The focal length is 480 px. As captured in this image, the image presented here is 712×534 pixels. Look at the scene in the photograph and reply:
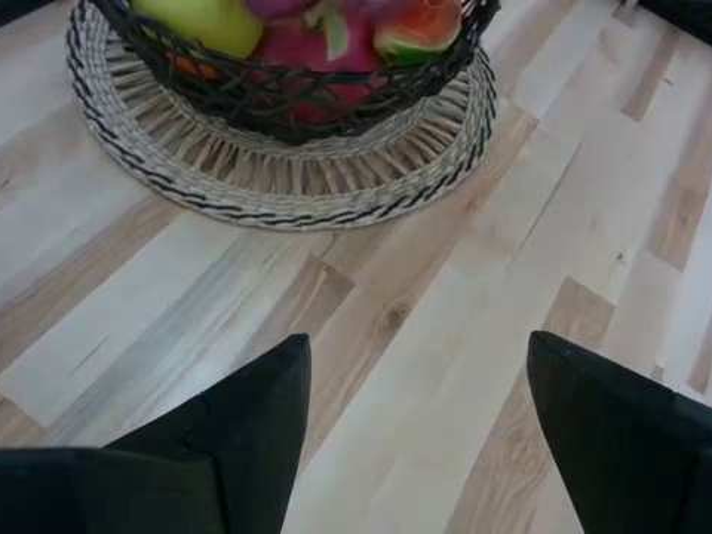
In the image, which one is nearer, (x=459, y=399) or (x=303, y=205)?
(x=459, y=399)

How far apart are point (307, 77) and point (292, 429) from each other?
0.770 feet

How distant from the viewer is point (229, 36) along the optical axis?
0.285 metres

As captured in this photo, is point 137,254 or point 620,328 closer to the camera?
point 137,254

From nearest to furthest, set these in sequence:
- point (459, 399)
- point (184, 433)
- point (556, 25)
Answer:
1. point (184, 433)
2. point (459, 399)
3. point (556, 25)

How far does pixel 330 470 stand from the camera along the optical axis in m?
0.286

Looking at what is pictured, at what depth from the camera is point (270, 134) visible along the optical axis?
0.352 meters

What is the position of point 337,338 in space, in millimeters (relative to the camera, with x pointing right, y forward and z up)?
(-12, 325, -49)

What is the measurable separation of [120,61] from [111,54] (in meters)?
0.010

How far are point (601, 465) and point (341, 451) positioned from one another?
9.32 inches

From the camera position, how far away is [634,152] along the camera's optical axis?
1.530ft

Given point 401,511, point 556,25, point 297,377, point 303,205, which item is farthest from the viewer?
point 556,25

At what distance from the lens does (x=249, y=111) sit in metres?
0.311

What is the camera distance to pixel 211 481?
0.059m

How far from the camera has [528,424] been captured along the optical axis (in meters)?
0.319

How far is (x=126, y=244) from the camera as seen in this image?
332 millimetres

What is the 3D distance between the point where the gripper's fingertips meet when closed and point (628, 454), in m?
0.049

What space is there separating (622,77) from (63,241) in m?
0.560

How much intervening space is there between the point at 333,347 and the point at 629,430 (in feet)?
0.861

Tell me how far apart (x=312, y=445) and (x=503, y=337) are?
0.156 meters

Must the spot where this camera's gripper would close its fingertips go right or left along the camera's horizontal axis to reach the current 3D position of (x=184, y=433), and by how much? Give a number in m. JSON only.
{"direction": "left", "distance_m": 0.037}

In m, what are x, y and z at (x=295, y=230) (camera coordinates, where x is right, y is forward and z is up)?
(-0.044, 0.357, 0.027)

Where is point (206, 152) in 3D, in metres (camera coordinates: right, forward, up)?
(-0.114, 0.373, 0.088)

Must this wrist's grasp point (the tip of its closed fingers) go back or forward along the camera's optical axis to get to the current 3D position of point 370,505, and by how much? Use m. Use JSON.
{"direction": "forward", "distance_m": 0.172}

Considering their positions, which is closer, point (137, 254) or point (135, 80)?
point (137, 254)

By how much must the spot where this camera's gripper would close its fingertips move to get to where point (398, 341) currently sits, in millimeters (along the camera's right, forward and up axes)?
(15, 223, -32)

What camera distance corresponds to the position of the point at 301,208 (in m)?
0.364
